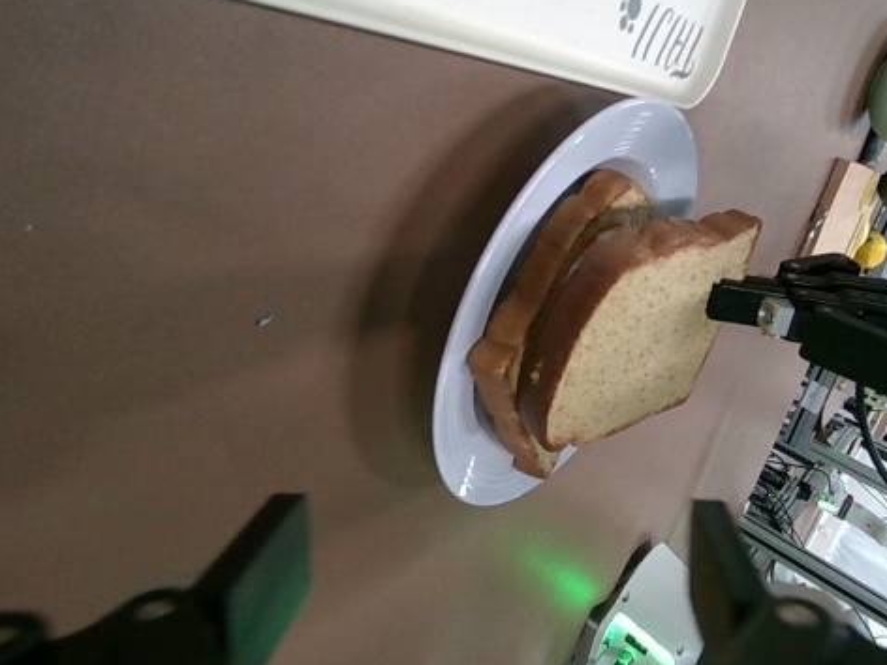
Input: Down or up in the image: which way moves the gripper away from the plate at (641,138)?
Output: down
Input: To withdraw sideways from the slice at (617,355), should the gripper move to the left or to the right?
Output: left
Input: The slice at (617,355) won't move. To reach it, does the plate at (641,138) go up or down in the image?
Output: down
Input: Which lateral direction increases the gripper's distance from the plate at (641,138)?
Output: left
